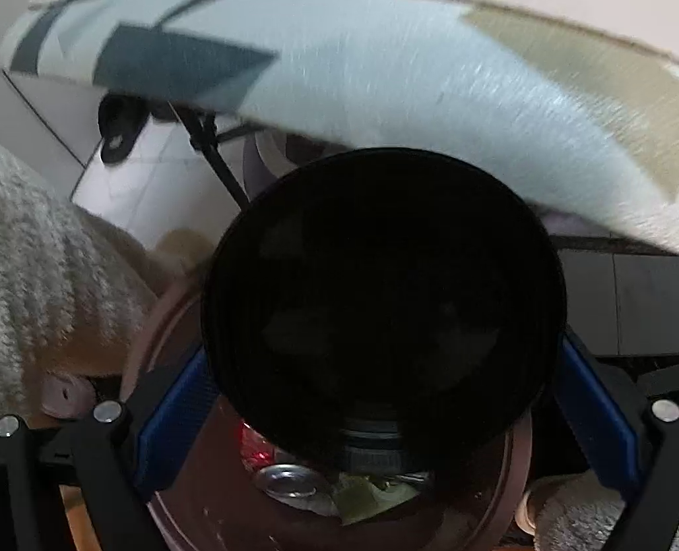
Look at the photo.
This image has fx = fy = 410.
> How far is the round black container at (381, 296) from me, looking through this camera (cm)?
About 11.3 cm
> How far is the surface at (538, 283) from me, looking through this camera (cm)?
About 9.6 cm
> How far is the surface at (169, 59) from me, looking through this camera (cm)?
About 13.8 cm
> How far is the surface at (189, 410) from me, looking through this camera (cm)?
About 9.1 cm
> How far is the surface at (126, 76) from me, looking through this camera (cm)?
About 14.7 cm
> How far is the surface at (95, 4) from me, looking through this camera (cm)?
About 18.5 cm
